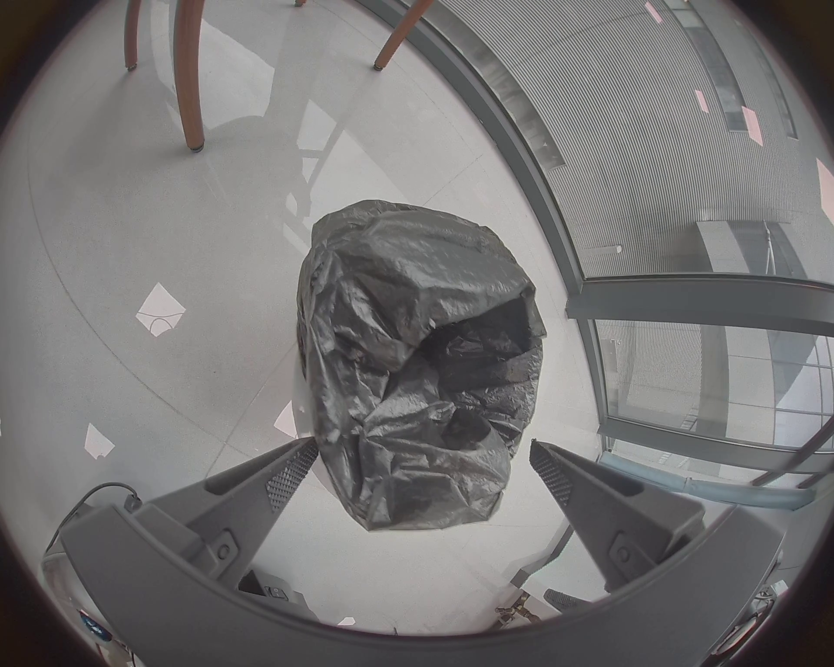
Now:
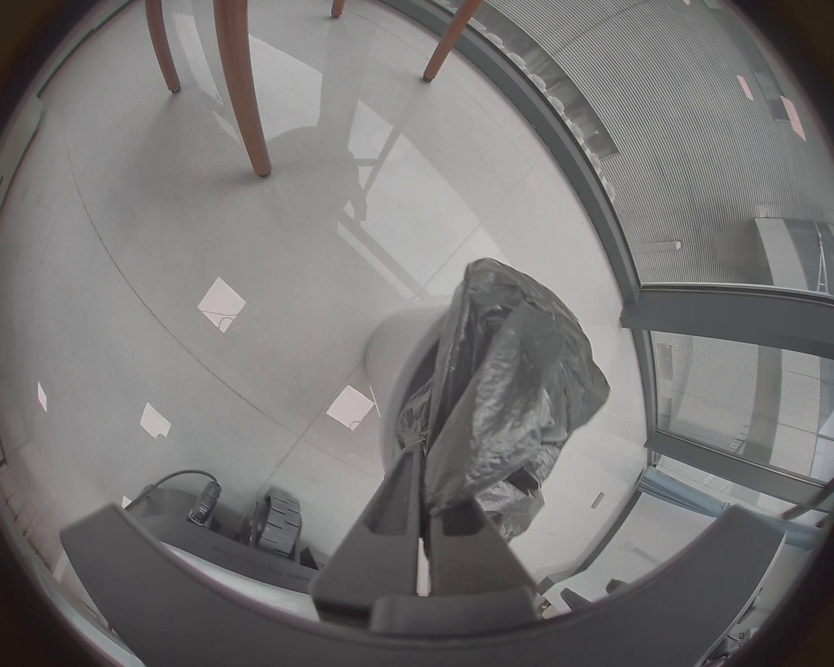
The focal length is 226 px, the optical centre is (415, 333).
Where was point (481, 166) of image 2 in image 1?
[426, 155]
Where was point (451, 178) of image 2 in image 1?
[394, 165]
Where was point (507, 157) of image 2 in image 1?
[453, 150]
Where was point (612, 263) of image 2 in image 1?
[556, 258]
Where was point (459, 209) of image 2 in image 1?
[401, 196]
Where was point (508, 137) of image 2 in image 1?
[455, 131]
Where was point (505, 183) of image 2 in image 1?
[450, 175]
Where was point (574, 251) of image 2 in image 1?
[519, 245]
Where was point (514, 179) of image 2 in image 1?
[460, 171]
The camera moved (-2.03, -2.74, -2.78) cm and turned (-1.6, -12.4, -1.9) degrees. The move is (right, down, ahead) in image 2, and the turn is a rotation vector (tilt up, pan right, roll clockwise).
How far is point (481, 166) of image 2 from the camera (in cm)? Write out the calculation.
Same point in image 1: (426, 155)
Lens distortion: too large to triangulate
Depth by eye ≈ 40.4 cm
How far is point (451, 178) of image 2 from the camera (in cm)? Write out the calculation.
Same point in image 1: (394, 165)
Lens distortion: too large to triangulate
Depth by eye ≈ 38.3 cm
